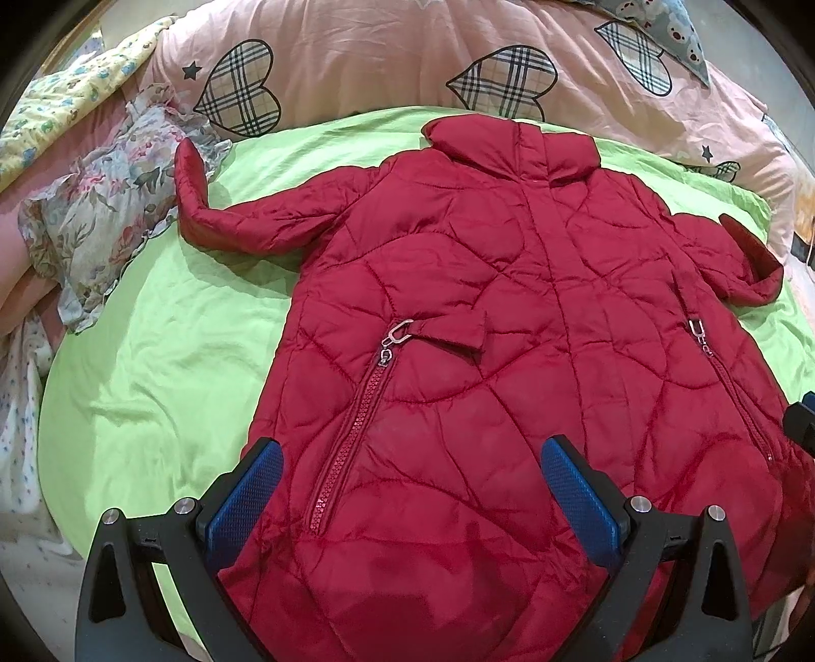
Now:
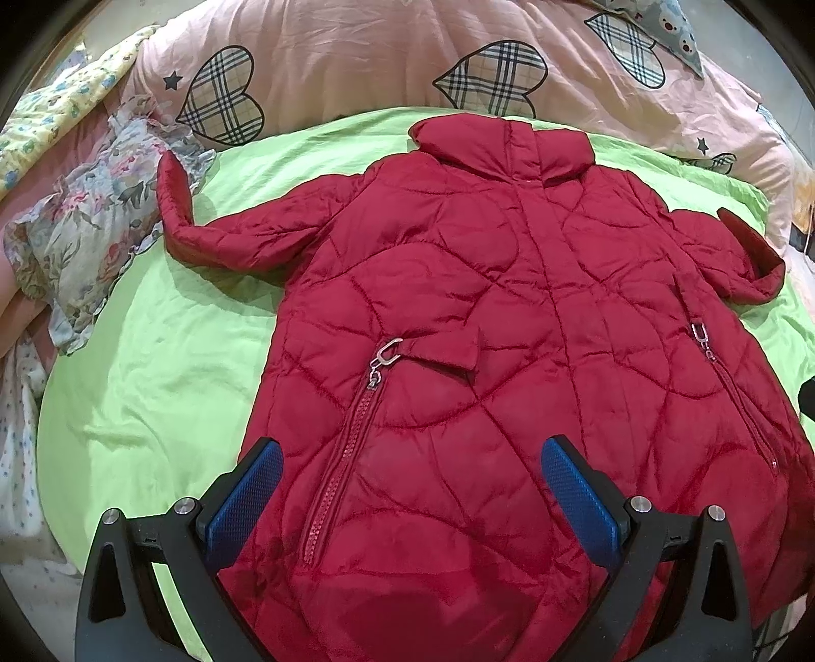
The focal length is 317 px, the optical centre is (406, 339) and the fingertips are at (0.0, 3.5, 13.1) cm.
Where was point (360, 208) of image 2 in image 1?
[375, 198]
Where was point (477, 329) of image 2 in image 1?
[484, 313]
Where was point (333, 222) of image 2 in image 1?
[349, 211]
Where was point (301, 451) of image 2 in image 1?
[312, 421]
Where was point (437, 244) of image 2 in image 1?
[447, 235]
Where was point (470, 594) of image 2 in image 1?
[472, 567]
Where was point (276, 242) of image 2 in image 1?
[294, 226]
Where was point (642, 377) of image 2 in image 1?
[640, 366]
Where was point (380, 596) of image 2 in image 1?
[384, 563]
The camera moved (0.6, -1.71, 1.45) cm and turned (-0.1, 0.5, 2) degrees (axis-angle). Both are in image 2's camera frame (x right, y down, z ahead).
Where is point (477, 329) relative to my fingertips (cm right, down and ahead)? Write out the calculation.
In image 1: (484, 313)
Lens distortion: small
Corrected for the turn = (484, 313) rotated by (0.1, -0.5, -2) degrees = (480, 310)
Disparity in y = 310 − 329 = -19 px
Pixels from centre = 310 − 339 = -29 px
Depth = (focal length × move down − pixels from centre × move ahead) ÷ disparity = (317 × (-1.71) − (-29) × 1.45) ÷ (-19) = (-542.07 − (-42.05)) ÷ (-19) = -500.02 ÷ (-19) = 26.3 cm
Right of the camera = (x − centre x) × depth ÷ focal length = (477 − 406) × 26.3 ÷ 317 = 5.9 cm
Down from the camera = (y − centre y) × depth ÷ focal length = (329 − 339) × 26.3 ÷ 317 = -0.8 cm
Offset = (right, down, depth) − fingertips = (5.9, -0.8, 26.3) − (0.0, 3.5, 13.1) = (5.9, -4.3, 13.2) cm
Would closing now pinch that exact spot? no
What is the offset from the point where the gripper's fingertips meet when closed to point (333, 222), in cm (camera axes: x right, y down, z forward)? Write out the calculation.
In image 1: (349, 211)
Lens distortion: too large to triangulate
Estimated depth ≈ 31.0 cm
Right of the camera ≈ -7.7 cm
Down from the camera ≈ -12.2 cm
Offset = (right, down, depth) − fingertips = (-7.7, -12.2, 31.0) − (0.0, 3.5, 13.1) = (-7.7, -15.7, 17.9) cm
Would closing now pinch that exact spot? no
